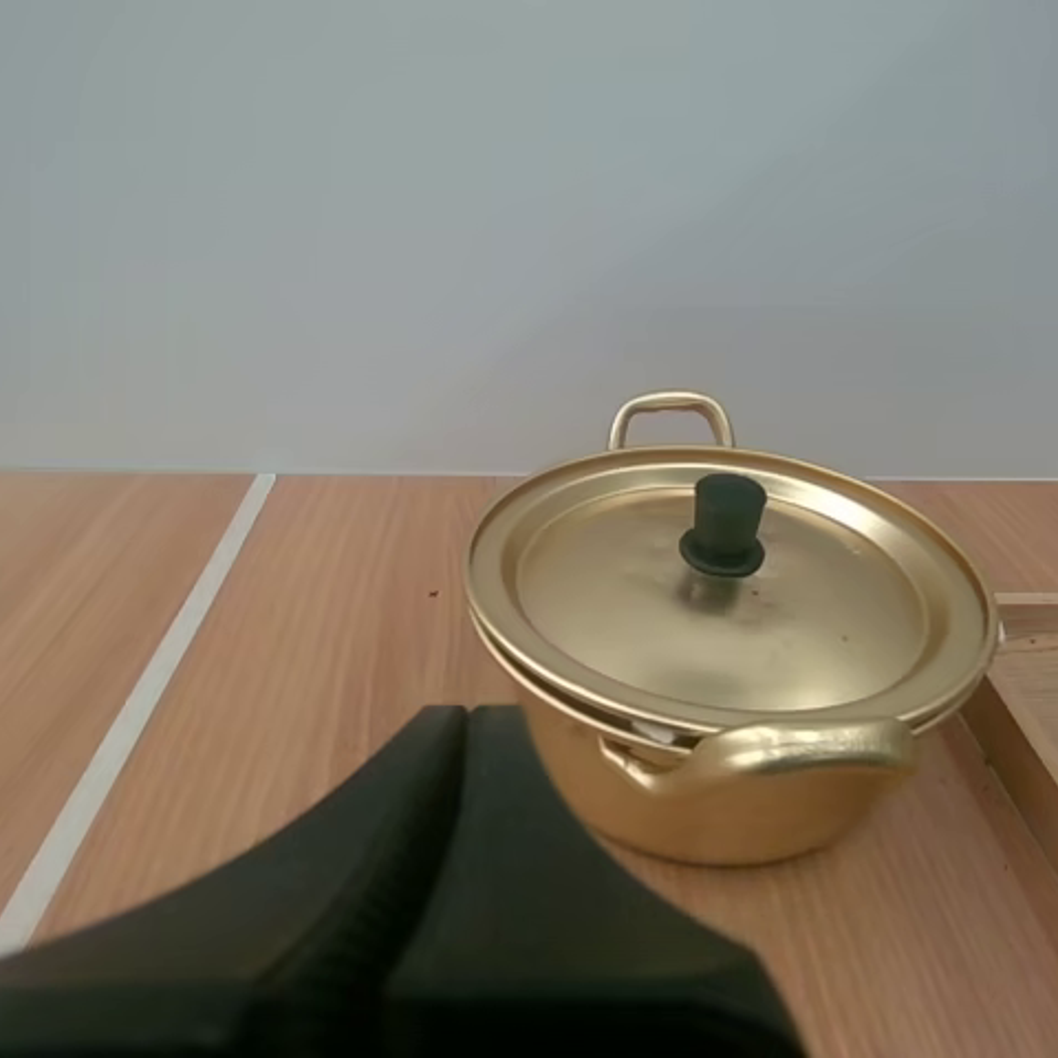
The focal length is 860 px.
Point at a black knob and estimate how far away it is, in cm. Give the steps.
Position in the image: (721, 545)
Edges: (720, 576), (725, 473)
Size in pixels = sqrt((725 - 720)^2 + (576 - 473)^2) = 103 px
Physical size: about 3.3 cm
Distance = focal length * physical size / size in pixels = 860 * 3.3 / 103 = 27.6 cm
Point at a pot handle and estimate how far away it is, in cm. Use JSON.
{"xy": [761, 750], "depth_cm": 19.2}
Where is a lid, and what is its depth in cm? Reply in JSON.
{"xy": [624, 578], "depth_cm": 28.0}
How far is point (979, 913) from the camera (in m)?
0.26
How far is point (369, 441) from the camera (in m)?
0.48
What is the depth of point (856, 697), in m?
0.23
